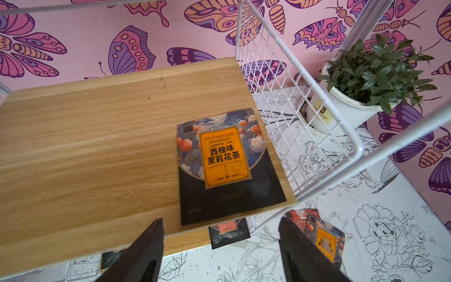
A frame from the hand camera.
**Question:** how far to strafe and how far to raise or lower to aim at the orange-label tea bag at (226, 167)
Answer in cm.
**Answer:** right by 0.3 cm, up by 0.7 cm

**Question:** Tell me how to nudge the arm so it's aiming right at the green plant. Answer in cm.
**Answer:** right by 29.3 cm, up by 5.4 cm

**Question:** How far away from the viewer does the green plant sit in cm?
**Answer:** about 30.5 cm

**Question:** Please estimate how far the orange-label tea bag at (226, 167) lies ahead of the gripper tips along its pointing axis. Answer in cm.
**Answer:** about 4.8 cm

